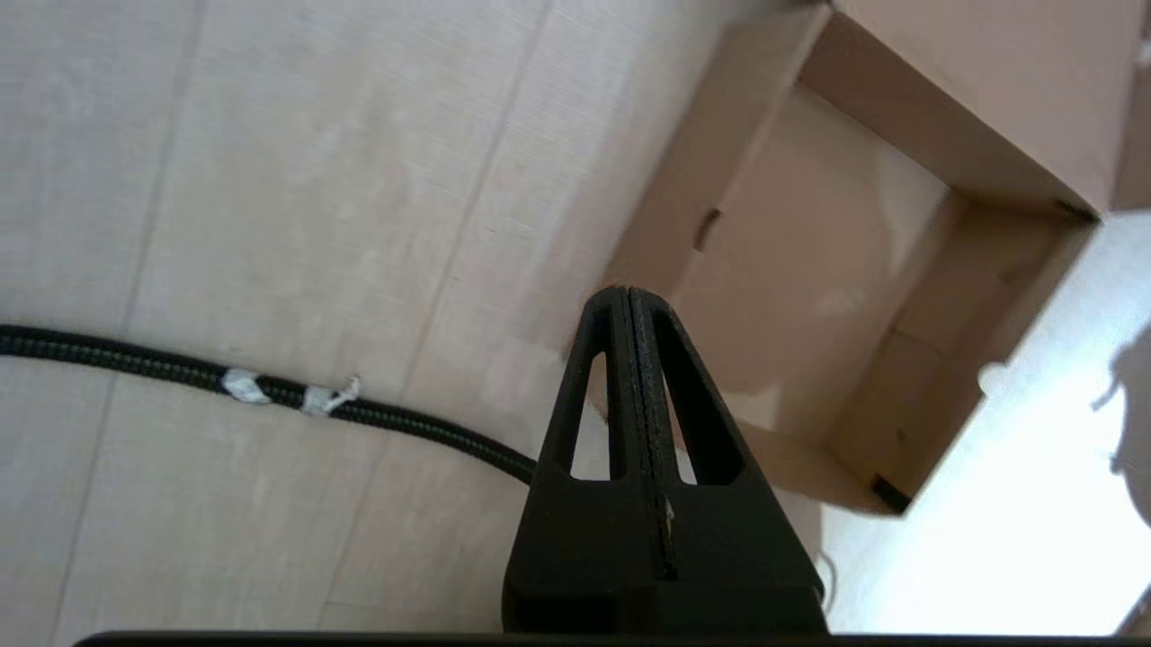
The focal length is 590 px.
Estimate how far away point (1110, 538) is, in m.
0.874
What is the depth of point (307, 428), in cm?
51.0
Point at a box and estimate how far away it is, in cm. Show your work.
Location: (909, 151)
Endpoints: (718, 51), (1040, 309)
Apparent size = √((1040 - 718)² + (309 - 51)²) = 413 px
Actual size ≈ 35.7 cm
Distance from the camera = focal length · actual size / apparent size = 590 · 35.7 / 413 = 51.0 cm
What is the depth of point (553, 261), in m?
0.515
